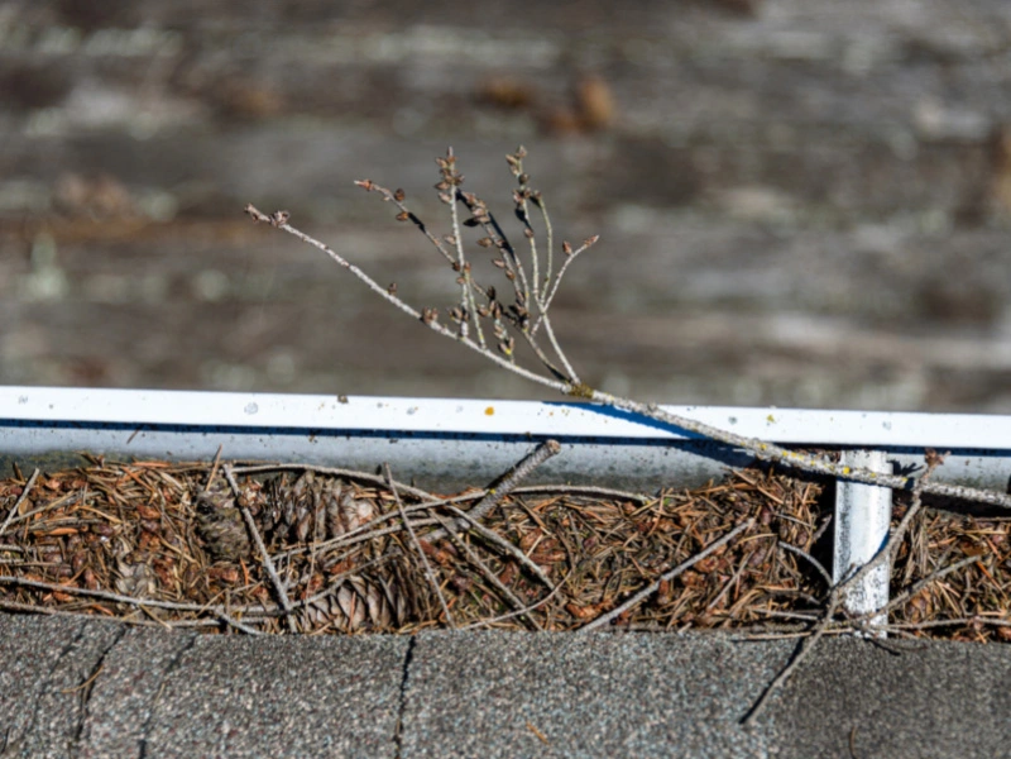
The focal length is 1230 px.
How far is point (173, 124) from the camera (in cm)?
92.5
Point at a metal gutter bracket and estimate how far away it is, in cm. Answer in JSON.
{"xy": [863, 536], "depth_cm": 66.8}
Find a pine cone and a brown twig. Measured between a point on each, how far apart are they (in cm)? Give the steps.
Pine cone: pixel (314, 509), depth ≈ 69.4 cm
Brown twig: pixel (665, 578), depth ≈ 67.8 cm
Difference in the image plane ≈ 20.0 cm
Depth difference = 69.4 - 67.8 = 1.6 cm
Total distance = sqrt(difference in the image plane^2 + depth difference^2) = sqrt(20.0^2 + 1.6^2) = 20.1 cm
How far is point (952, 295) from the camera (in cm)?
89.4
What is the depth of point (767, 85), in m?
0.929
